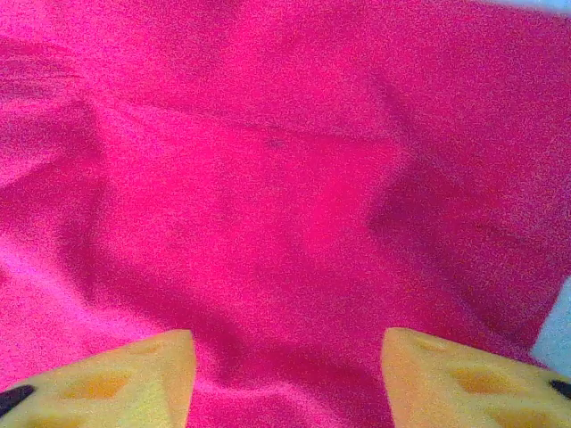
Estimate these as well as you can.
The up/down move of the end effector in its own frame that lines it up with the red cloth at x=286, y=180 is 3.1 cm up.
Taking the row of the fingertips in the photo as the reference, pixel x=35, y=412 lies below it.
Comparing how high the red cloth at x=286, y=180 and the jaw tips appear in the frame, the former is higher.
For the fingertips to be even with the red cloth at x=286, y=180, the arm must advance 4.4 cm.
